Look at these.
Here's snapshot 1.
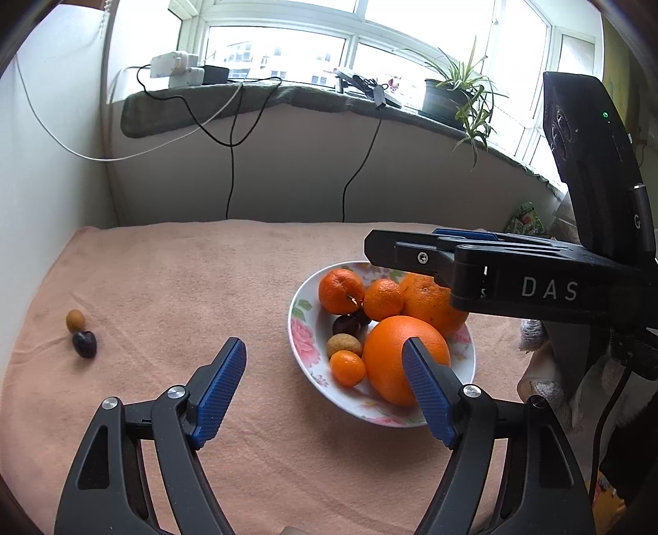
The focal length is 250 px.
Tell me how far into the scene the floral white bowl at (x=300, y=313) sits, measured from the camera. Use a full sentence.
From the viewpoint of this photo, the floral white bowl at (x=300, y=313) is 211 millimeters away.

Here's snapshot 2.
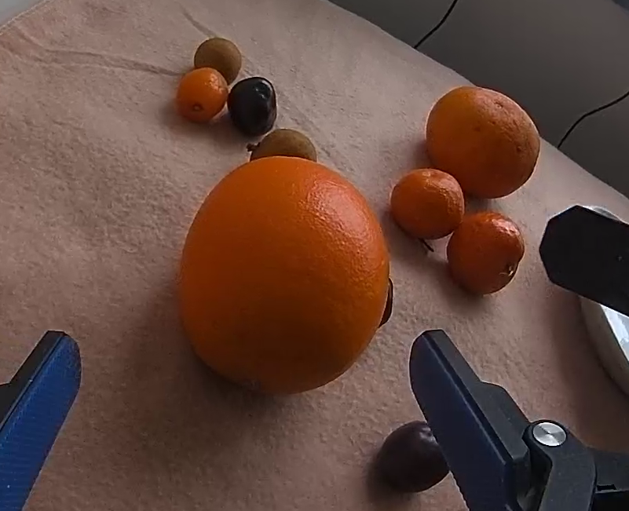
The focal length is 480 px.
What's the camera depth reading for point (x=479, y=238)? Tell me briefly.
The z-distance from the camera to point (x=479, y=238) is 221 millimeters.

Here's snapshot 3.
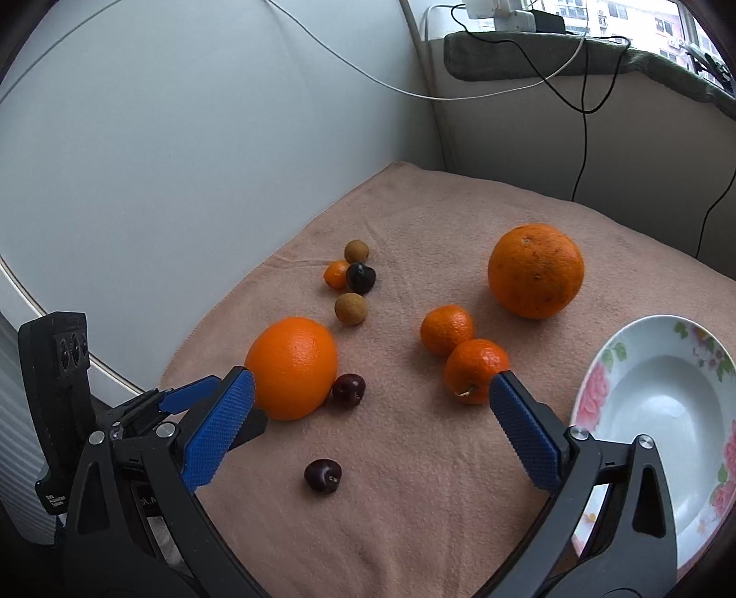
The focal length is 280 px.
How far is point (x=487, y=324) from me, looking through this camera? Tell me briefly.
Point (x=487, y=324) is at a depth of 199 millimeters.

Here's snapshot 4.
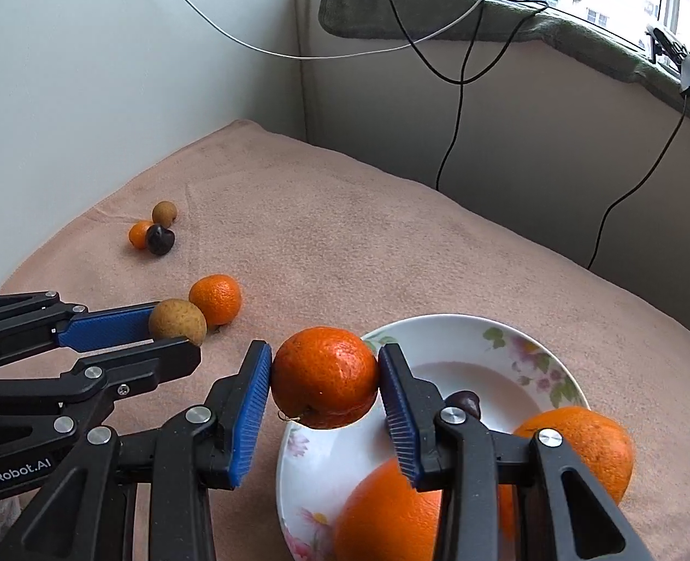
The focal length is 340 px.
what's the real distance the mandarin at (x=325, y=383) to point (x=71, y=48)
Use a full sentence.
The vector from the mandarin at (x=325, y=383) to point (x=71, y=48) has a length of 368 millimeters.

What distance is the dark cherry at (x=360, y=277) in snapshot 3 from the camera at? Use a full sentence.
Relative to the camera, the dark cherry at (x=360, y=277) in snapshot 3 sits at a depth of 248 millimeters.

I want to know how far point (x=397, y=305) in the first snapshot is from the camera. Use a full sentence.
From the lens, point (x=397, y=305) in the first snapshot is about 203 millimeters away.

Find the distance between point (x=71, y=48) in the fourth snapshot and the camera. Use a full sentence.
The depth of point (x=71, y=48) in the fourth snapshot is 181 millimeters.

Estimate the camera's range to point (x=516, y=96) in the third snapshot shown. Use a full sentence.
The picture puts point (x=516, y=96) in the third snapshot shown at a depth of 303 millimeters.

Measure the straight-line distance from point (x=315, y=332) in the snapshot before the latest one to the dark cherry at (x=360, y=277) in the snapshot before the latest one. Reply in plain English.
Straight-line distance, point (x=315, y=332) in the snapshot before the latest one to the dark cherry at (x=360, y=277) in the snapshot before the latest one: 79 millimeters.

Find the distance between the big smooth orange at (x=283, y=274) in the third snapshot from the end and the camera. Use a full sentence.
Relative to the camera, the big smooth orange at (x=283, y=274) in the third snapshot from the end sits at a depth of 121 millimeters.

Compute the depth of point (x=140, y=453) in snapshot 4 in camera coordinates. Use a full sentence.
The distance between the lens and point (x=140, y=453) in snapshot 4 is 64 millimeters.

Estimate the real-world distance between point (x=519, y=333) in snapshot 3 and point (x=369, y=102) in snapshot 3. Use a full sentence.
distance from point (x=519, y=333) in snapshot 3 to point (x=369, y=102) in snapshot 3 is roughly 351 millimeters

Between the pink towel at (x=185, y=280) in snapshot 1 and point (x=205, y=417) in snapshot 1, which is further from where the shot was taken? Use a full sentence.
Between point (x=205, y=417) in snapshot 1 and the pink towel at (x=185, y=280) in snapshot 1, the more distant from the lens is the pink towel at (x=185, y=280) in snapshot 1.

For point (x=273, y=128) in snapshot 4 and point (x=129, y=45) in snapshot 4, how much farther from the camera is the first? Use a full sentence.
Relative to the camera, point (x=273, y=128) in snapshot 4 is deeper than point (x=129, y=45) in snapshot 4 by 257 millimeters.

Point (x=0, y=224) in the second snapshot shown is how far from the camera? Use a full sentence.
Measured from the camera, point (x=0, y=224) in the second snapshot shown is 136 millimeters away.

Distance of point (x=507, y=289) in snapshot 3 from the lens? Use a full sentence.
The camera sees point (x=507, y=289) in snapshot 3 at a depth of 175 millimeters.

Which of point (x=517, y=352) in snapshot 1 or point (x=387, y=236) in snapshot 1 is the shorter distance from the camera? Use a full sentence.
Of point (x=387, y=236) in snapshot 1 and point (x=517, y=352) in snapshot 1, the one nearer the lens is point (x=387, y=236) in snapshot 1.

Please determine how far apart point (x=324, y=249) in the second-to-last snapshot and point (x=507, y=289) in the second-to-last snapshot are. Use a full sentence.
Point (x=324, y=249) in the second-to-last snapshot and point (x=507, y=289) in the second-to-last snapshot sit about 206 millimeters from each other.

